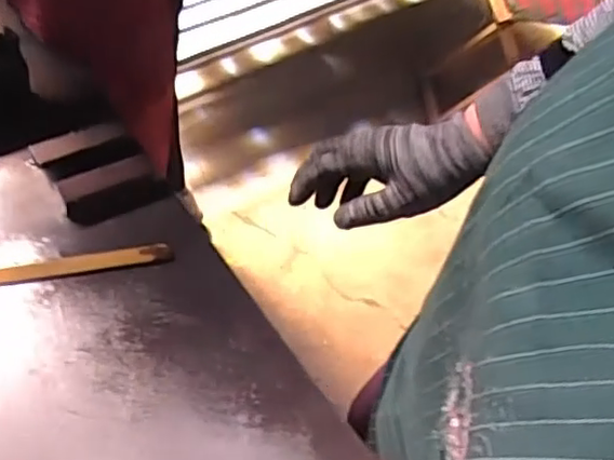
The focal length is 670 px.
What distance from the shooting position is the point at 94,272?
0.617m

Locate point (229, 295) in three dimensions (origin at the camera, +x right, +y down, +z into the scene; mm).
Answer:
(-77, 64, 646)

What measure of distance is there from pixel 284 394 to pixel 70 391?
0.615 ft

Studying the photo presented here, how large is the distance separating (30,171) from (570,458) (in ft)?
1.996

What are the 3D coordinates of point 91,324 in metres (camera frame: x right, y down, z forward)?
(-0.198, 0.086, 0.581)

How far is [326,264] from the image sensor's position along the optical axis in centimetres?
161.8

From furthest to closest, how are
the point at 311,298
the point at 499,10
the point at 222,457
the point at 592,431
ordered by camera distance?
the point at 499,10, the point at 311,298, the point at 222,457, the point at 592,431

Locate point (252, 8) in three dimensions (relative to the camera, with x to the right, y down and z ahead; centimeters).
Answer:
(-17.3, -65.0, 203.3)

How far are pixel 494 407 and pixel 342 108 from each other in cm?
183.6

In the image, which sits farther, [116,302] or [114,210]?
[114,210]

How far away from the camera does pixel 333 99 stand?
204.7 centimetres

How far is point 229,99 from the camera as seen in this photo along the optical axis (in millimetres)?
1895

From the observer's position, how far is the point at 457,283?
322mm

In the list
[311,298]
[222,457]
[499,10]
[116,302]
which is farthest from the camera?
[499,10]

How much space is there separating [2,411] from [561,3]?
5.388ft

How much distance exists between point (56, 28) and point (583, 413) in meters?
0.746

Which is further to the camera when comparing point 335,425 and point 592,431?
point 335,425

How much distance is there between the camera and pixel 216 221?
1581 millimetres

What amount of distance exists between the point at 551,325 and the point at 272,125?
174.2cm

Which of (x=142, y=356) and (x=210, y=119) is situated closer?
(x=142, y=356)

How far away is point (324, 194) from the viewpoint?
1.908 feet

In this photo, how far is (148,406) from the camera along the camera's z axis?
21.65 inches

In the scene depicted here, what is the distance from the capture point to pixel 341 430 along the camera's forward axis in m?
0.576
